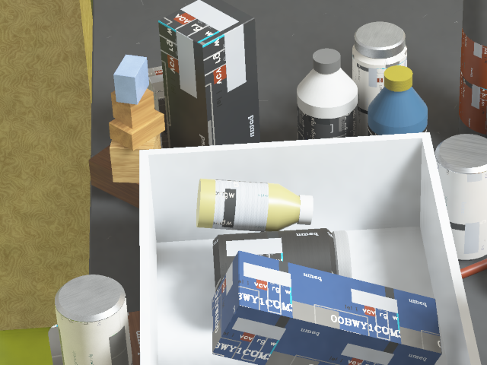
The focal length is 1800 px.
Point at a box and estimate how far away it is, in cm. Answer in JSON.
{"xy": [318, 318], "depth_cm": 161.1}
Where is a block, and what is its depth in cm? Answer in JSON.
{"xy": [131, 79], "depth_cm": 186.8}
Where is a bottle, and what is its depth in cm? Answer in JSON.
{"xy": [326, 99], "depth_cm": 192.9}
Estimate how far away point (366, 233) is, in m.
1.912
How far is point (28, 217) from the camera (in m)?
2.957
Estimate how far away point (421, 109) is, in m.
1.896
